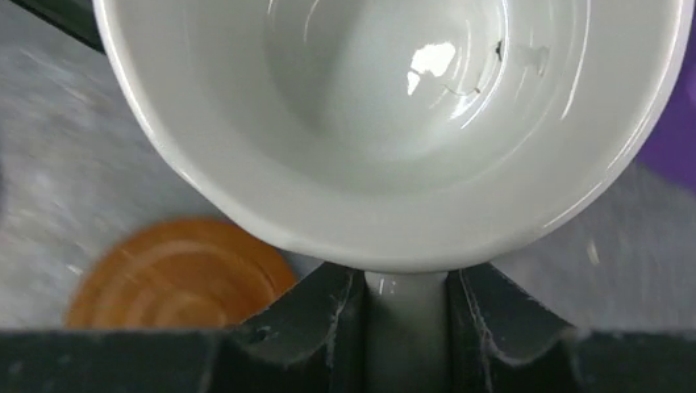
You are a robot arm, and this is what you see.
<question>Estimate the real-world distance between the surface at 587,86 and the surface at 253,302. (in centimeters)</question>
<answer>about 22.6 cm</answer>
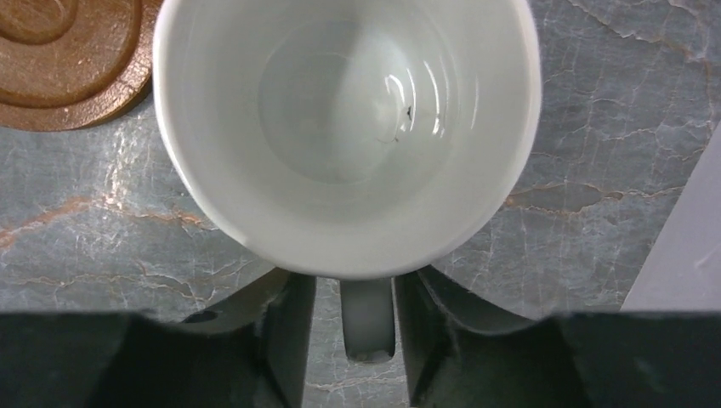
<question>Estimate the real-world distance between the surface at 545,106 and the surface at 462,15. (in centimeters)</question>
<answer>about 11.1 cm</answer>
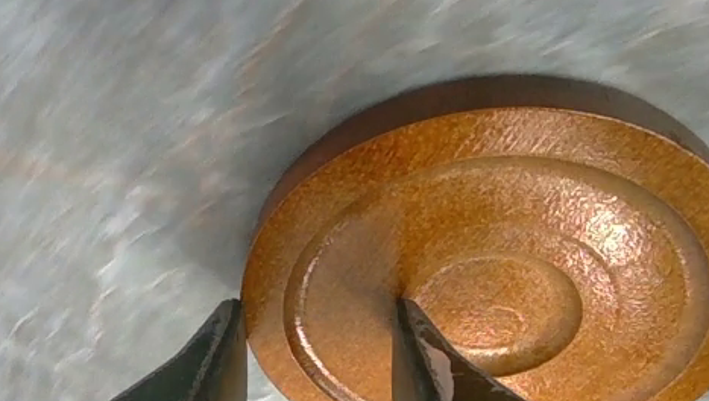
<question>Estimate the real-world distance between the surface at 69,283 and the surface at 550,50. (in centimeters)</question>
<answer>about 12.3 cm</answer>
